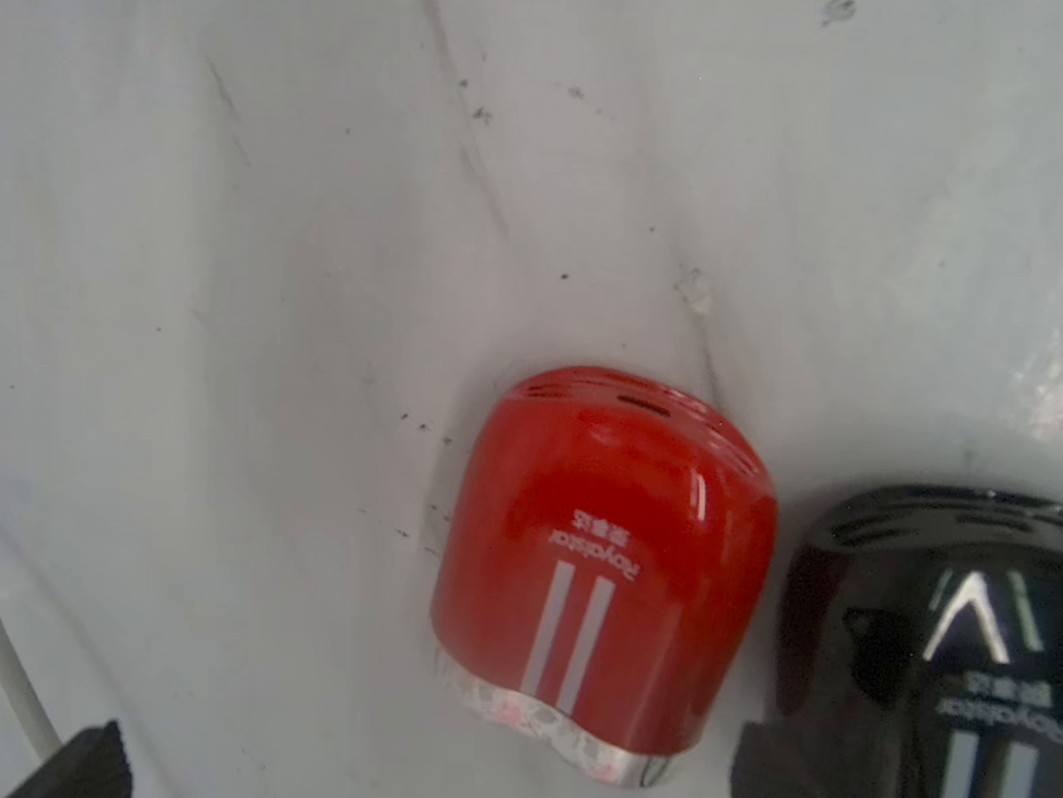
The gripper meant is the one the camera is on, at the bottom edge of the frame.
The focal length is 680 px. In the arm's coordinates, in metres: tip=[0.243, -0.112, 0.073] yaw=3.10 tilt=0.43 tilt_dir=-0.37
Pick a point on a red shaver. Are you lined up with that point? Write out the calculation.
Red shaver: pixel (607, 556)
Going straight down, the gripper lands at: (507, 619)
Gap right in the image ≈ 0.016 m
Gap up in the image ≈ 0.016 m
Image right, in the arm's axes = (cos(yaw), sin(yaw)) = (cos(3.10), sin(3.10)) = (-0.999, 0.042)
Image up, in the arm's axes = (-sin(yaw), cos(yaw)) = (-0.042, -0.999)
Move = gap right × image right + gap up × image up = 0.016 × (-0.999, 0.042) + 0.016 × (-0.042, -0.999) = (-0.017, -0.015) m
Target = tip + move = (0.243, -0.112) + (-0.017, -0.015) = (0.226, -0.127) m
Length of the move = √((-0.017)² + (-0.015)²) = 0.023 m
Lined up (within 0.02 m)? 0.023 ≥ 0.02, so no
